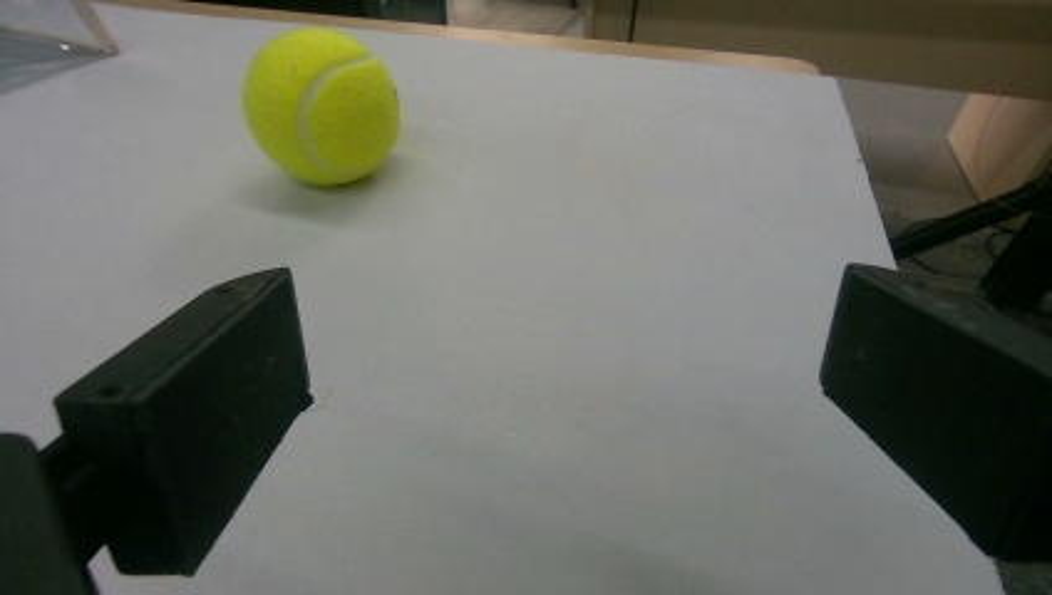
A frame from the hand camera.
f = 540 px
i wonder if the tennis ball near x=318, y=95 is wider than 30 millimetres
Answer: Yes
